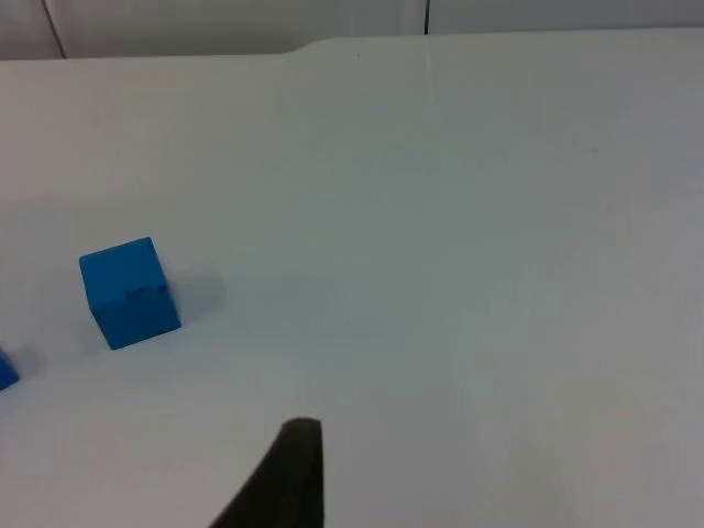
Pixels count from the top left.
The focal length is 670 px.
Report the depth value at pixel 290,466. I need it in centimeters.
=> 9.7 cm
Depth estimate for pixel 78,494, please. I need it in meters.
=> 0.401 m
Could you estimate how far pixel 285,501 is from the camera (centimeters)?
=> 8.8 cm
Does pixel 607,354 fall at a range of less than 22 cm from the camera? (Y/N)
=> N
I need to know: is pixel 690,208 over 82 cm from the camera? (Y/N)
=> N
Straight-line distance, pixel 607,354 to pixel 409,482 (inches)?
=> 6.5 in
